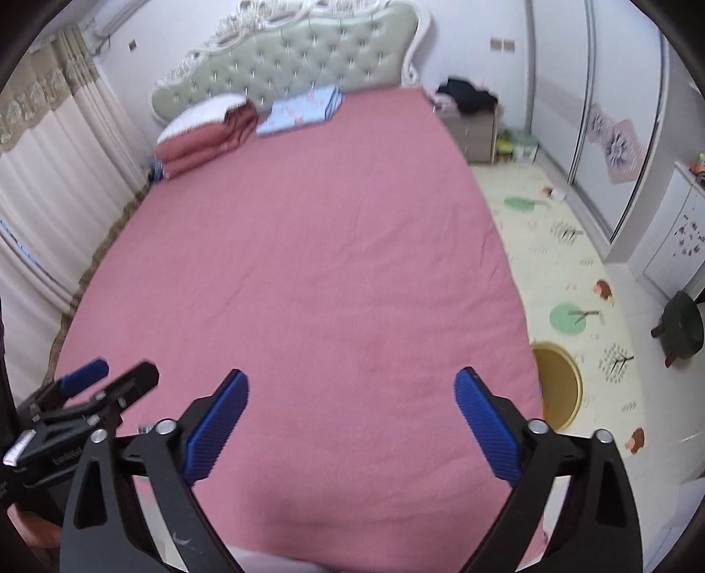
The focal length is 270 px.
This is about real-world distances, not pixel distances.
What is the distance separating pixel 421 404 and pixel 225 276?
56.2 cm

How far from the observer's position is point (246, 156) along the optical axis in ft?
3.778

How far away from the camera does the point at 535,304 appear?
0.933 m

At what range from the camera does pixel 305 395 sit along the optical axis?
0.441m

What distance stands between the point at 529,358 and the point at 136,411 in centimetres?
88.6

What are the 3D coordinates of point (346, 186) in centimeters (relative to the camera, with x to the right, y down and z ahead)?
(-1.2, -32.6, 75.9)

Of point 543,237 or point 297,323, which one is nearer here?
point 297,323

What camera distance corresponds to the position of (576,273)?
3.114ft

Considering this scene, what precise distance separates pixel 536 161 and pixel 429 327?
186.8 centimetres

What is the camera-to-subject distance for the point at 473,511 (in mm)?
271

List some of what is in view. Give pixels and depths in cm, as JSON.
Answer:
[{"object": "bin", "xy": [557, 388], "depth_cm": 62.8}]

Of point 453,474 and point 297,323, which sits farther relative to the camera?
point 297,323

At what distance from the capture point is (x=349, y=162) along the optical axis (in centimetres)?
84.6

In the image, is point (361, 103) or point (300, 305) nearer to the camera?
point (300, 305)

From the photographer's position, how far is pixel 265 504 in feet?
1.103

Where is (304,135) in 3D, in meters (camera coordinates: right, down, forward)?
(-0.217, -0.758, 1.108)

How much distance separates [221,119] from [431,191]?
3.964 feet

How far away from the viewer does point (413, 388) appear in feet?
1.347
